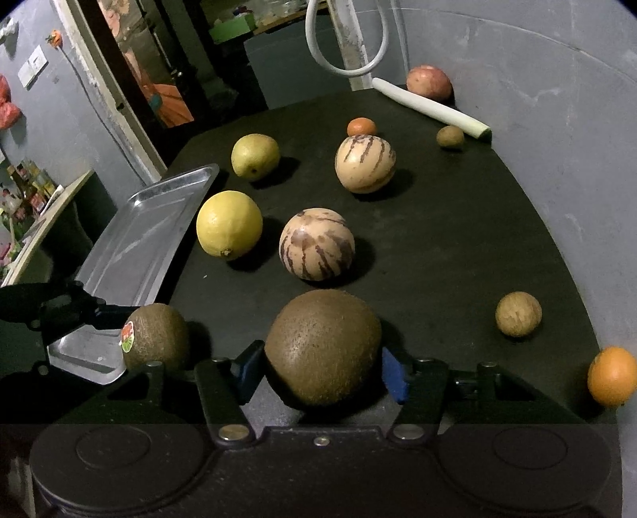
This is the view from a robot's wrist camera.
### Pixel 88,172 from pixel 190,215, distance? [inches] Number only.
36.5

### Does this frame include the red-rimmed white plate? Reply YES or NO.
NO.

### Give the pixel coordinates of the stickered kiwi. Don't guess: give can't see it if it isn't shown.
159,335

### Determine whether pixel 475,169 is positioned at a distance of less than 4 inches from the camera. Reply YES or NO.
NO.

